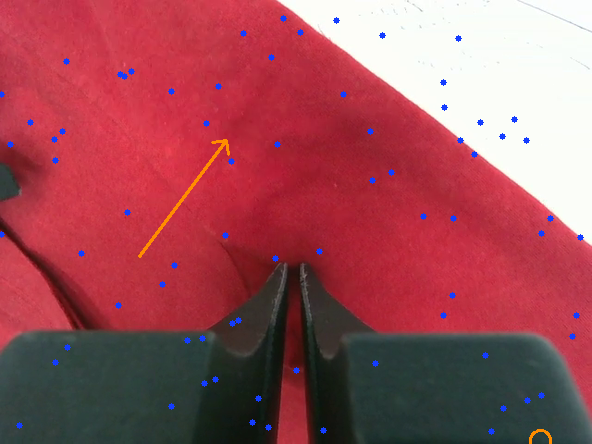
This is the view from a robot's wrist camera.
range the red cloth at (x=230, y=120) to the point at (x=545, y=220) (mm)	123
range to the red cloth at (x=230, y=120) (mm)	144
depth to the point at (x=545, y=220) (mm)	129
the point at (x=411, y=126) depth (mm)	134
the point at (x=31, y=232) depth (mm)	166
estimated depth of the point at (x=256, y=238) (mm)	147
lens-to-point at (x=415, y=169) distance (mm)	136
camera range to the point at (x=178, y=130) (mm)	148
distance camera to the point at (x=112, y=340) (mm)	34
